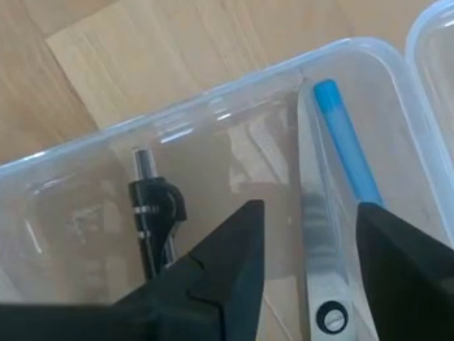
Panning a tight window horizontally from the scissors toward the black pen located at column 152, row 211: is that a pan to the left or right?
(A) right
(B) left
(B)
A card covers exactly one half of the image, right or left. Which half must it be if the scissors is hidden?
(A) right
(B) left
(A)
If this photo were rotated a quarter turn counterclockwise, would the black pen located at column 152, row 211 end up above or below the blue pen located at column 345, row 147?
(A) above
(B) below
(B)
